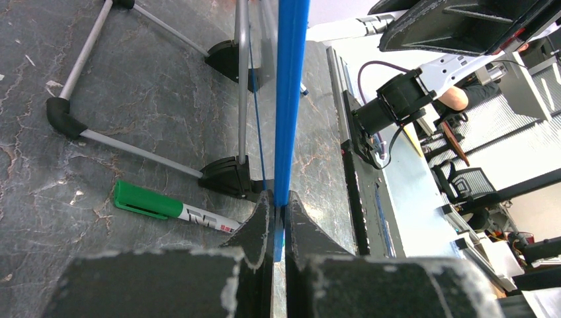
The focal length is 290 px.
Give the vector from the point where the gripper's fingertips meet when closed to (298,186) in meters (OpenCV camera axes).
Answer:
(0.016, 0.011, 0.176)

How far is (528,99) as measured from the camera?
0.98m

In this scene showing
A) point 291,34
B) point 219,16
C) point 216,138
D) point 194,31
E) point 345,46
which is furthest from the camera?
point 345,46

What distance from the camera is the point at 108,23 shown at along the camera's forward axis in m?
0.23

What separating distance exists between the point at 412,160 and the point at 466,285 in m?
0.93

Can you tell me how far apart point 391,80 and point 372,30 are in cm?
41.1

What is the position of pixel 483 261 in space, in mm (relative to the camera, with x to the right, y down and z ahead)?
(562, 285, 802)

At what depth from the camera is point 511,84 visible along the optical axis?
1.01 meters

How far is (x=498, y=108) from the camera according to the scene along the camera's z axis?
12.705 feet

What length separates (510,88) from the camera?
1032 millimetres

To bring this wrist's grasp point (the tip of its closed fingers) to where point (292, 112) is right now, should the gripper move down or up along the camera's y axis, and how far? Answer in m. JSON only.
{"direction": "up", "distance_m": 0.032}

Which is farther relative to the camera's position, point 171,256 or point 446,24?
point 446,24

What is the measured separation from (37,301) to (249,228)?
10.9 centimetres

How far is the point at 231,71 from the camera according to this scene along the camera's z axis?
318mm

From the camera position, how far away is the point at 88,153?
0.555ft

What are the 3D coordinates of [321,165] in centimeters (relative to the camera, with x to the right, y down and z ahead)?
(4.9, 0.7, 39.4)

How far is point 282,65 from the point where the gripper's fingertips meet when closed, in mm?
90

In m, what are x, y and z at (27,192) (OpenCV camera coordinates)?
(-0.126, 0.016, 0.139)

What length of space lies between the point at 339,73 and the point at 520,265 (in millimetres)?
870

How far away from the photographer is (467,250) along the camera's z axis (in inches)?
30.23

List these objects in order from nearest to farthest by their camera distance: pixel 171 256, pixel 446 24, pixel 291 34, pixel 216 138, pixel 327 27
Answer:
pixel 171 256 < pixel 291 34 < pixel 327 27 < pixel 446 24 < pixel 216 138

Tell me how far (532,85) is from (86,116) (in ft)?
4.05

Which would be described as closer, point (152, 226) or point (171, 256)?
point (171, 256)

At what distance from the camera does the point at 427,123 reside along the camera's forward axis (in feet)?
4.95

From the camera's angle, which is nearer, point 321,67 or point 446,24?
point 446,24

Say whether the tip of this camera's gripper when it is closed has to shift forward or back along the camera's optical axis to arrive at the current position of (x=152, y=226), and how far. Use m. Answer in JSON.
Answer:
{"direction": "forward", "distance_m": 0.028}

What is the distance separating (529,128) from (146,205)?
15.916 feet
